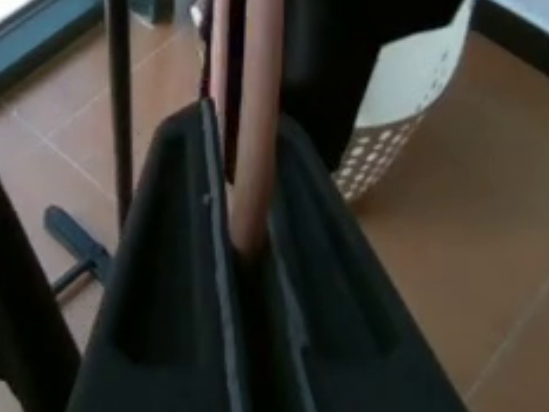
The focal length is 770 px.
> Say which is nearer to the lens: the surface at [495, 58] or the surface at [481, 330].
surface at [481, 330]
> What depth does the camera see the surface at [543, 190] at? Measure in centimetres.
142
> How far from the camera would you say the surface at [455, 247] is? Measure in centimetres.
135
